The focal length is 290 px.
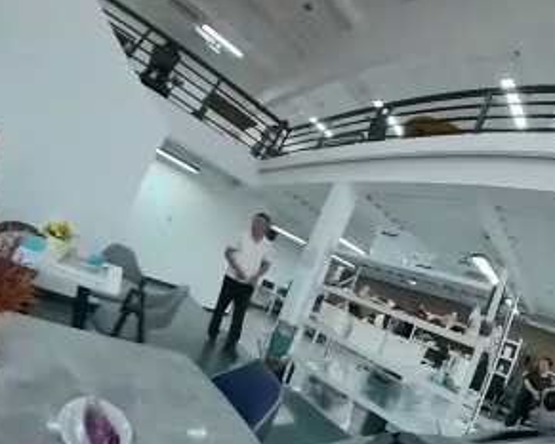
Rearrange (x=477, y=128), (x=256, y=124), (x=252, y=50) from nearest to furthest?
1. (x=477, y=128)
2. (x=256, y=124)
3. (x=252, y=50)

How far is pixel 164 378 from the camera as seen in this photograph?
753 millimetres

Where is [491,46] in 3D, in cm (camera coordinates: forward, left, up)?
(410.3, -343.3, 347.4)

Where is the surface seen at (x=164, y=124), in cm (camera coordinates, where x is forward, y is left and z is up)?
(347.9, 129.4, 110.4)

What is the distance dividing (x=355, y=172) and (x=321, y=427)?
284.0cm

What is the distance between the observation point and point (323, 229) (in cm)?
342.7

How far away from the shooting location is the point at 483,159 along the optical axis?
212.6cm

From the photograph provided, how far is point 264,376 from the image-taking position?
2.704 feet

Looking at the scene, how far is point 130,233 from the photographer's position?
220.96 inches

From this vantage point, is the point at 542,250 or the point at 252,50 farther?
the point at 252,50

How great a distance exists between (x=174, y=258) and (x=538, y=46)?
777.7 cm

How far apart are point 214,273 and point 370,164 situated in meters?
4.349

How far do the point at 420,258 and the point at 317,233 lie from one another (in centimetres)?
130.1

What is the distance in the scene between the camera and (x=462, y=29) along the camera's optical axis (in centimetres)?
425.8

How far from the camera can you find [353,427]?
233.7 centimetres

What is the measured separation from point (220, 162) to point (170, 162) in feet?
4.163

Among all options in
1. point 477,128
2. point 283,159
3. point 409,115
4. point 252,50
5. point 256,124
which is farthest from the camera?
point 252,50

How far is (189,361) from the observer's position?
3.045 ft

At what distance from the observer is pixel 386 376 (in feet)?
6.713

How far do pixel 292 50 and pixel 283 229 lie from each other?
14.170 ft

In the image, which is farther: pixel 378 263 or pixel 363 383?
pixel 378 263

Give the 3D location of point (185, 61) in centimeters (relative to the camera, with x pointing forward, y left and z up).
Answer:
(548.7, 179.2, 292.5)

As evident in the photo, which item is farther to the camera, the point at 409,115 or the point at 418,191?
the point at 409,115
